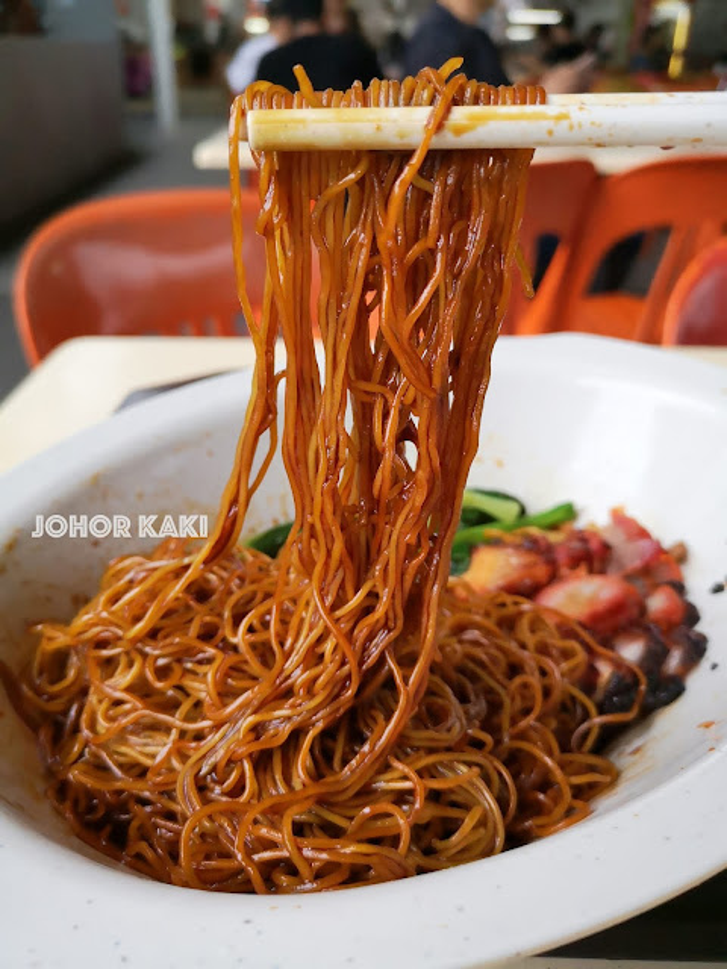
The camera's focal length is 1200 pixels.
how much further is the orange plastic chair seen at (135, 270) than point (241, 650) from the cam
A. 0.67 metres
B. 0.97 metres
A.
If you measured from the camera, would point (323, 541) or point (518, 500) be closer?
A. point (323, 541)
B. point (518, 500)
A.
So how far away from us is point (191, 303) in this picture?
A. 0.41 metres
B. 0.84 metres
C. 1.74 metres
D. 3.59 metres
C.
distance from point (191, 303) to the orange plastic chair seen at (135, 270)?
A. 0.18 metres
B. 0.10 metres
B.
